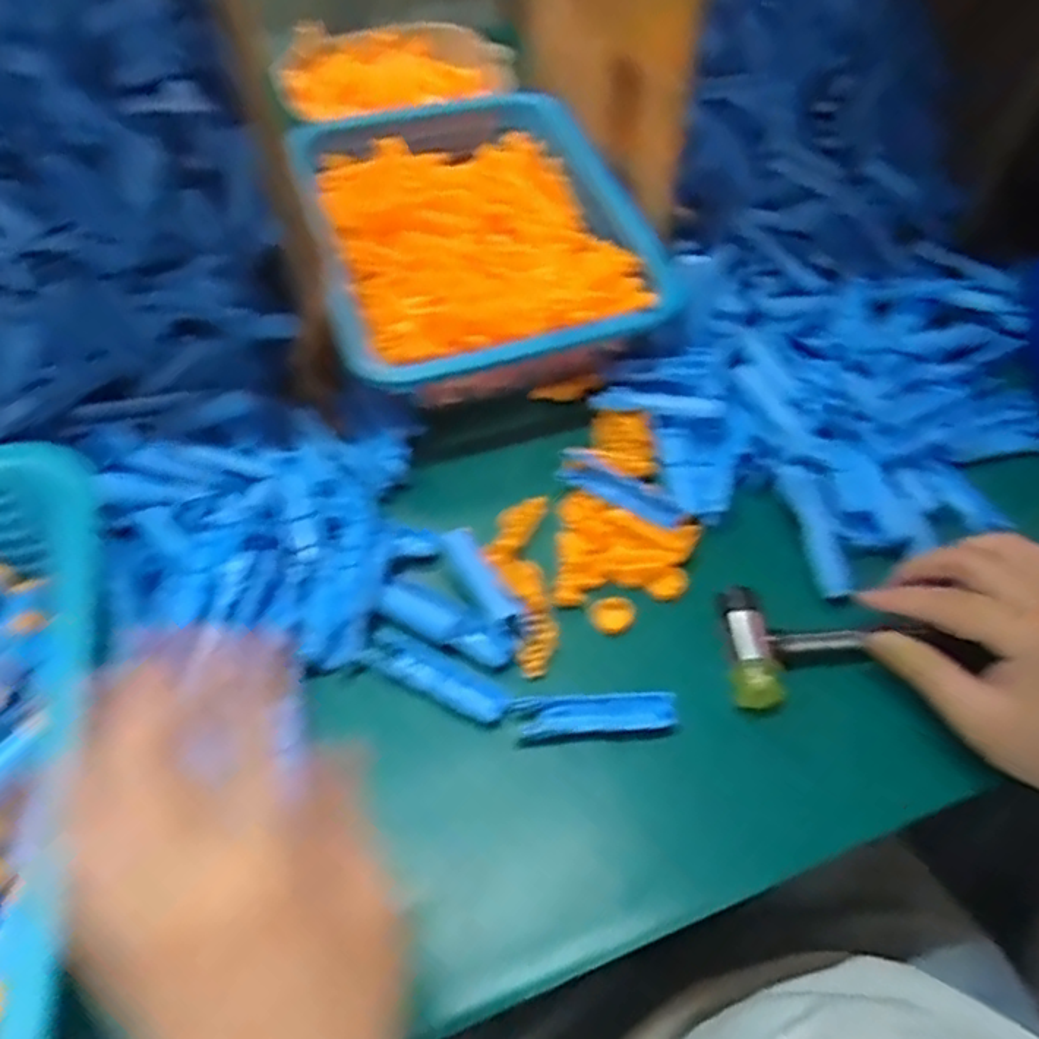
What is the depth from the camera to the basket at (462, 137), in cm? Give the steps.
Edges: (331, 330), (665, 247)
True span parallel to the image plane ≈ 24.3 cm
Apparent span = sqrt((665 - 331)^2 + (330 - 247)^2) = 344 px
Focal length ≈ 850 px
Distance = focal length * true span / apparent span = 850 * 24.3 / 344 = 60.0 cm
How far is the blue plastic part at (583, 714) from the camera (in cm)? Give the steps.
Edges: (515, 718), (676, 705)
True span parallel to the image plane ≈ 8.2 cm
Apparent span = sqrt((676 - 515)^2 + (718 - 705)^2) = 162 px
Distance = focal length * true span / apparent span = 850 * 8.2 / 162 = 43.0 cm
